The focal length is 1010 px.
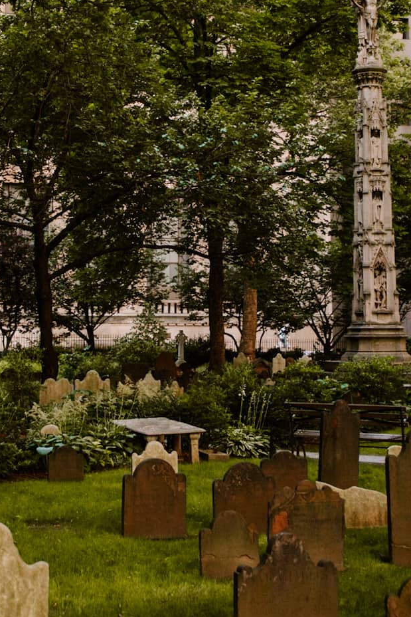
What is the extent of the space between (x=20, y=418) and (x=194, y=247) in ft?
33.5

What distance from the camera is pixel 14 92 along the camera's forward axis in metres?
18.1

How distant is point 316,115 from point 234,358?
757cm

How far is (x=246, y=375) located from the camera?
1797 centimetres

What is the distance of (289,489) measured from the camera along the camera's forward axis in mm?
8355

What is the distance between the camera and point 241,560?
8251mm

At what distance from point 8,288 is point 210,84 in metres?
10.7

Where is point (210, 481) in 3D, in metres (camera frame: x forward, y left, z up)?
(12.84, -0.05, -2.11)

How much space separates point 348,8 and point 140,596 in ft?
63.6

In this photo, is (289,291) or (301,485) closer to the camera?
(301,485)

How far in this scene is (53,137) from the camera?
19181 millimetres

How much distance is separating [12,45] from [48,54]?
1.32m

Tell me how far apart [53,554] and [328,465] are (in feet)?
14.0

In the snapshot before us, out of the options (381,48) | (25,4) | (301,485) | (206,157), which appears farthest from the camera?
(381,48)

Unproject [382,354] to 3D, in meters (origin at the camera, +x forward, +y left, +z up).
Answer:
(22.05, -3.78, -0.95)

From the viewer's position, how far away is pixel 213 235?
2169 centimetres

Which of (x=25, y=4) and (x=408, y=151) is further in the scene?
(x=408, y=151)

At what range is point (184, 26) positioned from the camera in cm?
2299

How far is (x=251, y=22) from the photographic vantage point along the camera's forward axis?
896 inches

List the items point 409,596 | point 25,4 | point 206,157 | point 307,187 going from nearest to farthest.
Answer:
1. point 409,596
2. point 25,4
3. point 206,157
4. point 307,187

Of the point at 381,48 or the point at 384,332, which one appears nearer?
the point at 384,332

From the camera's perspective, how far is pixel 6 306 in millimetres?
30266

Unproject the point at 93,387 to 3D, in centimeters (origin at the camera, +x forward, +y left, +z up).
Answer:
(1882, 207, -143)
